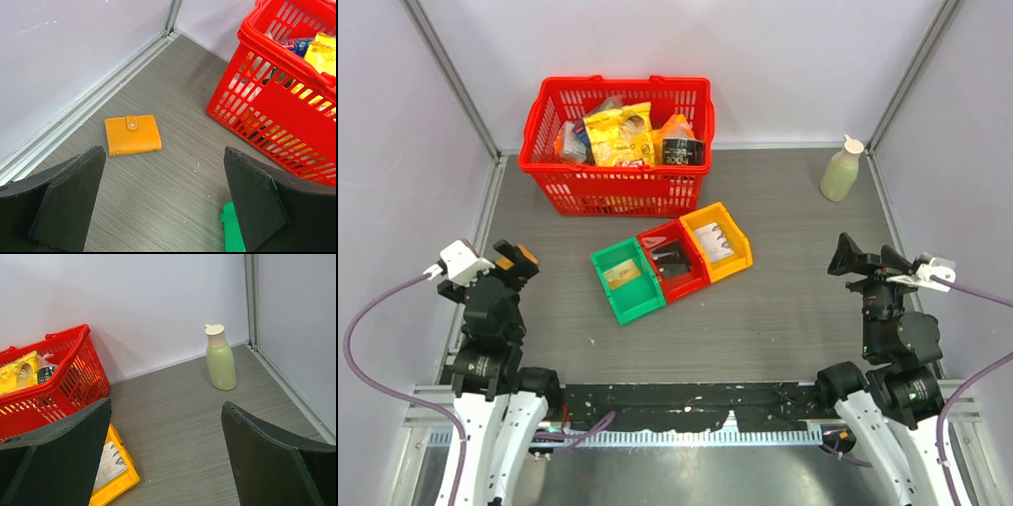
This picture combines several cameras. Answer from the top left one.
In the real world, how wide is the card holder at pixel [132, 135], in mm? 101
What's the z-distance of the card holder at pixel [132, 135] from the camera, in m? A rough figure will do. 0.40
